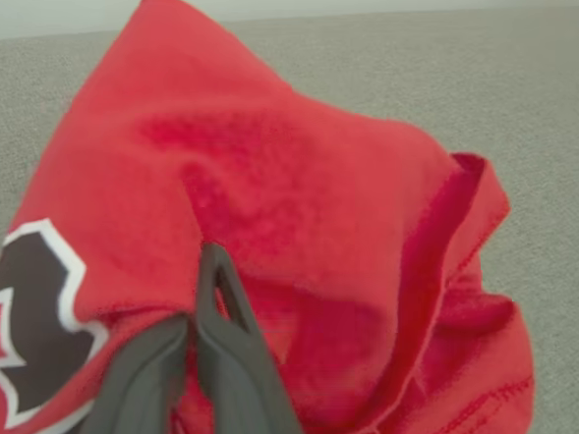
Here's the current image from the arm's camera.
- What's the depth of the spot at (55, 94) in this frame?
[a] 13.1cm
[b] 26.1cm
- [b] 26.1cm
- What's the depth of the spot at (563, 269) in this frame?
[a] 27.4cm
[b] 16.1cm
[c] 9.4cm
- [a] 27.4cm
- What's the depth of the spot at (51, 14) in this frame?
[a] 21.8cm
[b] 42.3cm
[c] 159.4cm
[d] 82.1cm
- [b] 42.3cm
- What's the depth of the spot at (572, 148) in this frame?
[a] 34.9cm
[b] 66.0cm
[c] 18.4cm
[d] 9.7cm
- [a] 34.9cm
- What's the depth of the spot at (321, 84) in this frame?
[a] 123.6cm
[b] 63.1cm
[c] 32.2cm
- [c] 32.2cm
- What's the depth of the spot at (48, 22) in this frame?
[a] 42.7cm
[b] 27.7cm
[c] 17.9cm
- [a] 42.7cm
